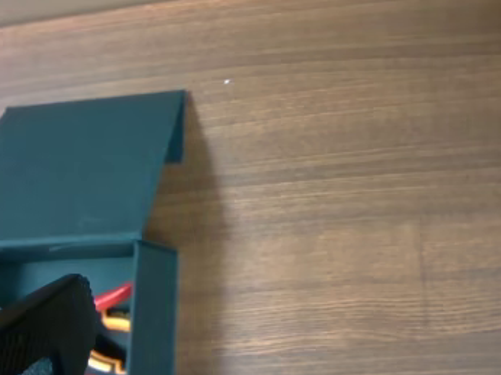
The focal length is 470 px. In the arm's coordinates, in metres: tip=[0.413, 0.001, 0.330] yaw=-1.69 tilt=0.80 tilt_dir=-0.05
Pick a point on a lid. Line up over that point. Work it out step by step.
Lid: pixel (55, 188)
Spot straight below the gripper: (348, 307)
Gap right in the image ~ -0.257 m
Gap up in the image ~ 0.095 m
Image right, in the arm's axes = (cos(yaw), sin(yaw)) = (cos(-1.69), sin(-1.69)) = (-0.119, -0.993)
Image up, in the arm's axes = (-sin(yaw), cos(yaw)) = (0.993, -0.119)
Move = gap right * image right + gap up * image up = -0.257 * (-0.119, -0.993) + 0.095 * (0.993, -0.119) = (0.125, 0.244) m
Goal = tip + move = (0.413, 0.001) + (0.125, 0.244) = (0.538, 0.245) m
Distance to move = sqrt(0.125**2 + 0.244**2) = 0.274 m
Lined up already (within 0.02 m)? 0.274 >= 0.02, so no
